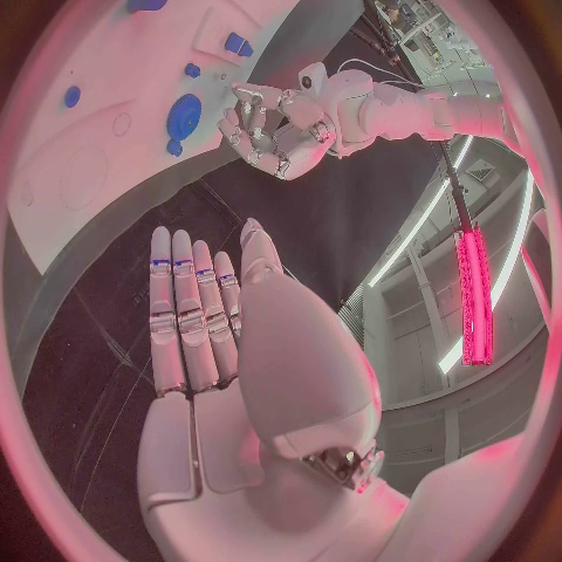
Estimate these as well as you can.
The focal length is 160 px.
camera-to-spot at pixel <273, 194> distance:
33.9 inches
deeper of the spot at pixel <331, 280> and the spot at pixel <178, 183>:
The spot at pixel <331, 280>
depth separation the spot at pixel <397, 163> to the spot at pixel <374, 239>:
10.1 inches
camera-nearest of the spot at pixel <337, 293> and the spot at pixel <143, 327>:
The spot at pixel <143, 327>
the spot at pixel <374, 239> ↔ the spot at pixel <178, 183> distance:
45.2 inches
